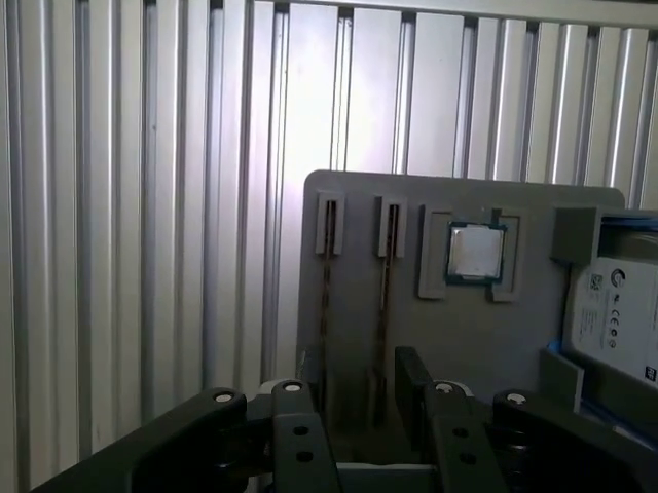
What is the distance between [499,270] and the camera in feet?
0.811

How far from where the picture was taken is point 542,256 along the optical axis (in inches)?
10.15

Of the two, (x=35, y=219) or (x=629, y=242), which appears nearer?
(x=629, y=242)

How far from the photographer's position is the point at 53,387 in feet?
0.866

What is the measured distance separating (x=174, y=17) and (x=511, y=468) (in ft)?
0.923

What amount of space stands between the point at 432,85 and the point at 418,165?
50mm

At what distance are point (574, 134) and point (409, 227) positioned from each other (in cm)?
12.5

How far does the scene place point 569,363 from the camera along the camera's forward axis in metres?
0.238

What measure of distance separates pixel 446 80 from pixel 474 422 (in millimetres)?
220

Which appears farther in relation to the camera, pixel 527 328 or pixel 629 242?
pixel 527 328

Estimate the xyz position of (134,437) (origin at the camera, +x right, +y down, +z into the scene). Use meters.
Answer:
(-0.043, 0.040, 0.088)

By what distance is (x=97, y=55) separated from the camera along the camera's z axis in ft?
0.803

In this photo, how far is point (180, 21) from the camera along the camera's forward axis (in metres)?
0.244

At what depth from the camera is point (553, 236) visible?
0.256 metres

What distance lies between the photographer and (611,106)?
25.9cm

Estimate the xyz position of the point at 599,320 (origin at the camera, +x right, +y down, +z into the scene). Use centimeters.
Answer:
(15.3, 3.9, 22.7)

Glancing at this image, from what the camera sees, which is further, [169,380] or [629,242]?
[169,380]

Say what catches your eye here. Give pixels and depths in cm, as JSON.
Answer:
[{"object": "grey holder", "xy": [452, 350], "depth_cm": 26.1}, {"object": "labelled hard drive", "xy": [617, 319], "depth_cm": 21.5}, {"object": "square silver processor chip", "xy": [475, 252], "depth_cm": 24.4}]
